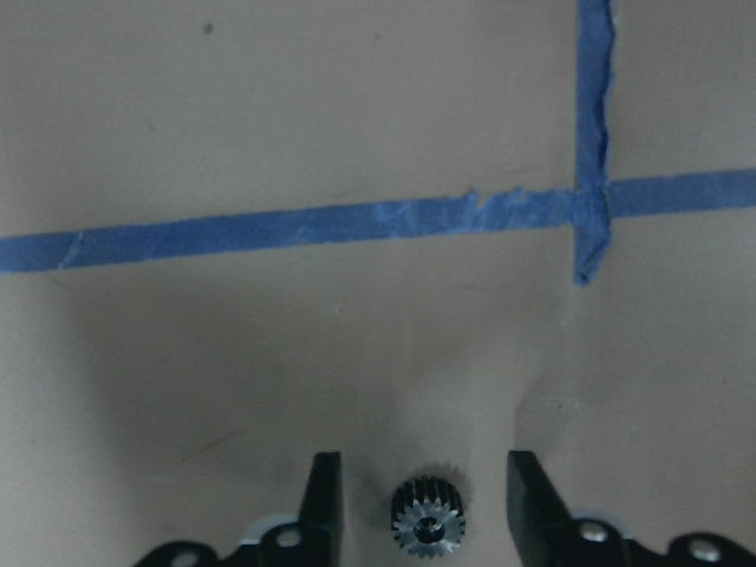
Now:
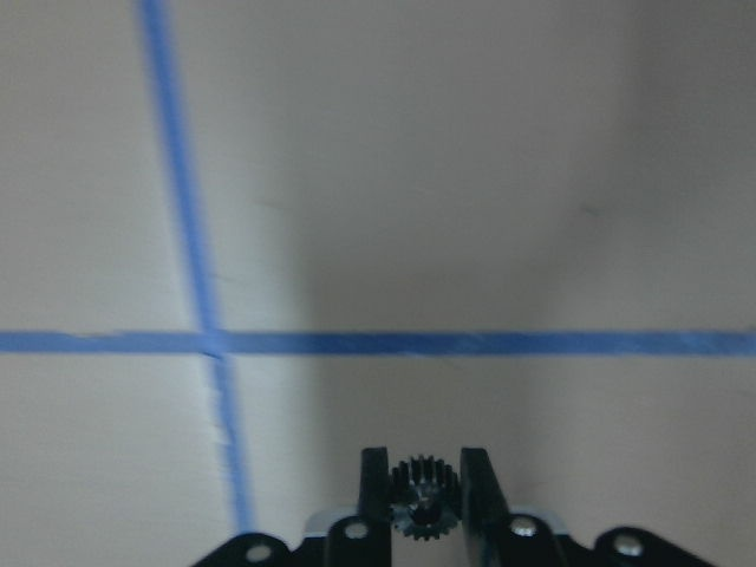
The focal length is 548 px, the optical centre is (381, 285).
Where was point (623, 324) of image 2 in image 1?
[298, 203]
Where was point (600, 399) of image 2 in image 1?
[292, 318]
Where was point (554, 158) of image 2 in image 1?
out of view
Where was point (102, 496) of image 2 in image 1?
out of view
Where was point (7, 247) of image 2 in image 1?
out of view
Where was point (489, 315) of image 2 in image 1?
[108, 207]
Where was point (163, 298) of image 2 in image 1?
out of view
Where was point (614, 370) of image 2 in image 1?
[301, 273]
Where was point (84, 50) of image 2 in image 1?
out of view
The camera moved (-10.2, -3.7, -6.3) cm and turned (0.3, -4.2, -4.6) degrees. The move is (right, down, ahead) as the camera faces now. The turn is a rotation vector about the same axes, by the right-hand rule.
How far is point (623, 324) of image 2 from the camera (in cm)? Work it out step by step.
Match in image 1: (298, 203)
Lens distortion: small
Without the rotation = (298, 203) rotated by (-0.3, 4.2, 4.6) degrees = (345, 202)
Disparity in x = 345 − 623 = -278 px
Pixels from centre = 345 − 381 = -36 px
Depth = (focal length × move right − pixels from centre × move ahead) / disparity = (548 × (-10.2) − (-36) × (-6.3)) / (-278) = (-5589.6 − 226.8) / (-278) = -5816.4 / (-278) = 20.9 cm
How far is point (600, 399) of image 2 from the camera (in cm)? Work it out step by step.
Match in image 1: (292, 318)
Lens distortion: small
Without the rotation = (292, 318) rotated by (-0.3, 4.2, 4.6) degrees = (330, 315)
Disparity in x = 330 − 600 = -270 px
Pixels from centre = 330 − 381 = -51 px
Depth = (focal length × move right − pixels from centre × move ahead) / disparity = (548 × (-10.2) − (-51) × (-6.3)) / (-270) = (-5589.6 − 321.3) / (-270) = -5910.9 / (-270) = 21.9 cm
